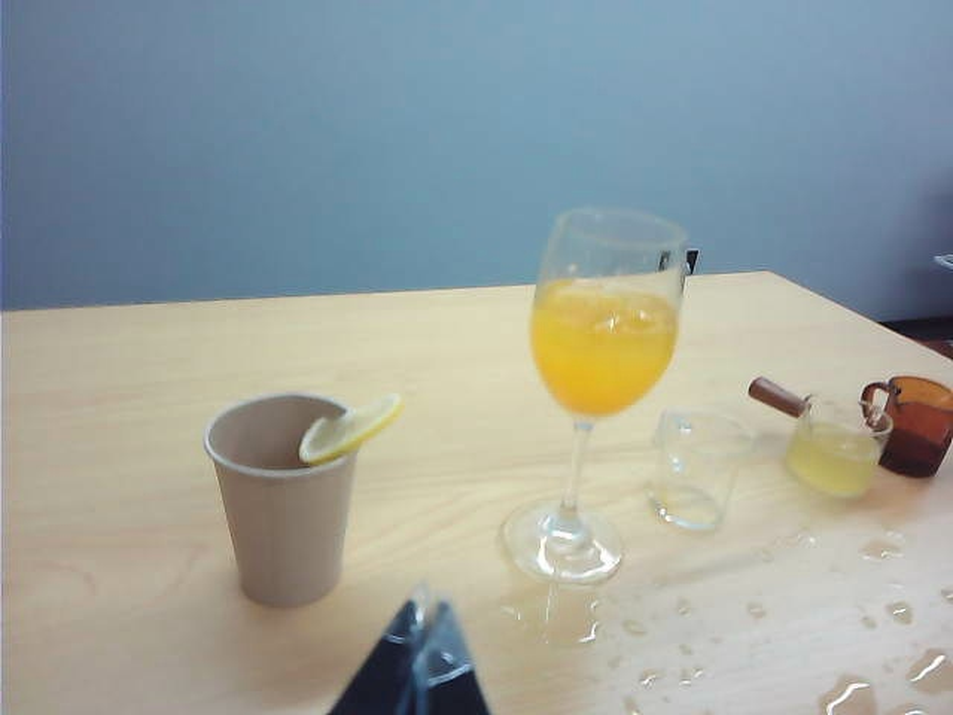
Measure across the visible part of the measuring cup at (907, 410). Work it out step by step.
True size ≈ 8.0 cm
Edges: (907, 376), (907, 474)
Size in the image = 474 - 376 = 98 px
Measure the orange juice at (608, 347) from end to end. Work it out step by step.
True size ≈ 7.1 cm
Edges: (532, 347), (673, 347)
Size in the image = 673 - 532 = 141 px
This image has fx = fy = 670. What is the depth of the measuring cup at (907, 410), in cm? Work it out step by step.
Depth = focal length × true size / size in the image = 670 × 8.0 / 98 = 54.7 cm
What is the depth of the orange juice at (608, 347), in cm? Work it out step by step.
Depth = focal length × true size / size in the image = 670 × 7.1 / 141 = 33.7 cm
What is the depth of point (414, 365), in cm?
61.6
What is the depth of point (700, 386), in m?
0.63
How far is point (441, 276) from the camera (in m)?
2.10
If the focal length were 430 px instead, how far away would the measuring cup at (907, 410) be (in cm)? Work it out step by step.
Depth = focal length × true size / size in the image = 430 × 8.0 / 98 = 35.1 cm
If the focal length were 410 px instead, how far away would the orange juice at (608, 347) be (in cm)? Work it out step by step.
Depth = focal length × true size / size in the image = 410 × 7.1 / 141 = 20.6 cm
